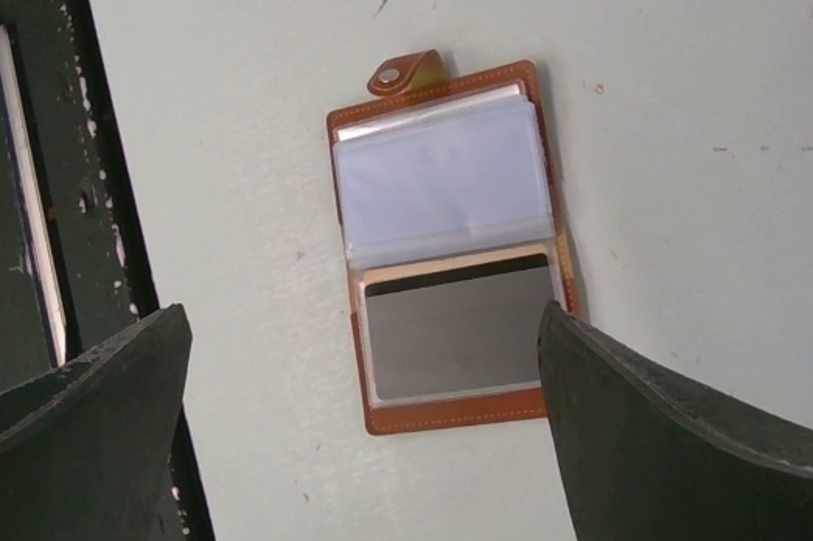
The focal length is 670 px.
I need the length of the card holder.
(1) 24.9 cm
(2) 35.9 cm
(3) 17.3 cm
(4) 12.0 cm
3

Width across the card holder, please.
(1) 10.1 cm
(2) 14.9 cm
1

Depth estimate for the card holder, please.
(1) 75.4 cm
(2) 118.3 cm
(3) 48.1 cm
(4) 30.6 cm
4

